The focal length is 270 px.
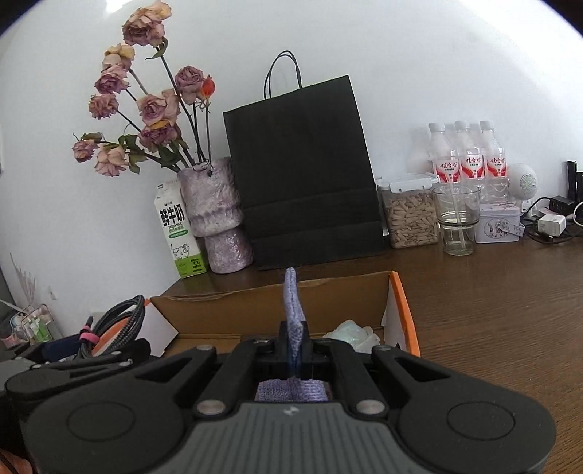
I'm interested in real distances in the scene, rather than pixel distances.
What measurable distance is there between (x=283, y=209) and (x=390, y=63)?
0.393 m

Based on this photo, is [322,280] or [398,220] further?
[398,220]

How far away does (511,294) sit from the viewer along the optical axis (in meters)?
0.262

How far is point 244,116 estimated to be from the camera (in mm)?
454

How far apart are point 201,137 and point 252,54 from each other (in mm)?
231

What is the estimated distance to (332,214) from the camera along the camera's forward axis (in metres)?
0.477

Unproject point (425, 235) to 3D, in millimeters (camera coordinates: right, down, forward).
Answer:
(247, -52, 459)

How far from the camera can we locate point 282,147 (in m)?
0.457

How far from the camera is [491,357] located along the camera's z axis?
0.196 meters

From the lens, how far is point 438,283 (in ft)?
1.121

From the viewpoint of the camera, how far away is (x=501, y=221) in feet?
1.236

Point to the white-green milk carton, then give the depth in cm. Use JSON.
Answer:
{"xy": [179, 233], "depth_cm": 58.8}

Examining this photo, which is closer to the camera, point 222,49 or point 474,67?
point 474,67

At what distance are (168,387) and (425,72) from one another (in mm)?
640

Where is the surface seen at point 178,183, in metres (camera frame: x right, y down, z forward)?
(-0.260, -0.183, 0.564)

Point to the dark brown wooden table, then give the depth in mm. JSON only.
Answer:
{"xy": [492, 310], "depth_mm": 252}

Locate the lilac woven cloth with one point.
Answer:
(293, 303)

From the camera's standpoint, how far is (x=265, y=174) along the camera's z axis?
1.584 ft

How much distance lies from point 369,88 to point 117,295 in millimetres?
1051

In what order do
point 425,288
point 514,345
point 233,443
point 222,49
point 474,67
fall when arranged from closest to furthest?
1. point 233,443
2. point 514,345
3. point 425,288
4. point 474,67
5. point 222,49
